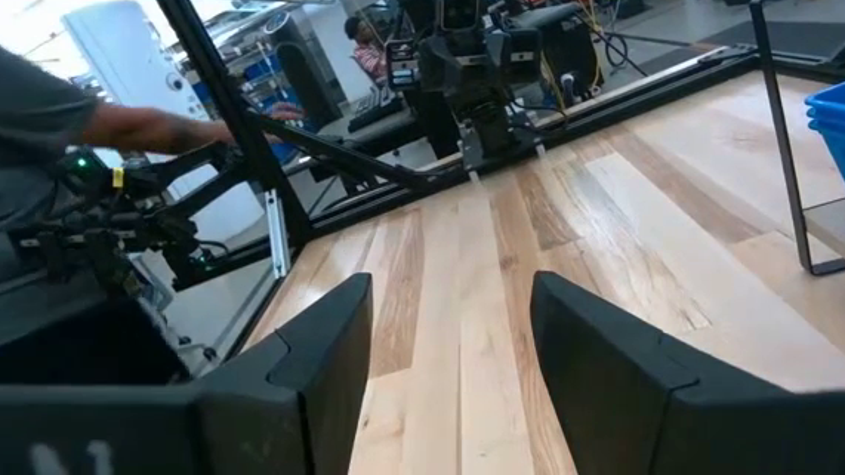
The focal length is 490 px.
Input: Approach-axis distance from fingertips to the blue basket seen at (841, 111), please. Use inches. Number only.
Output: 6.2
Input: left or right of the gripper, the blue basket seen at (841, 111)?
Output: right
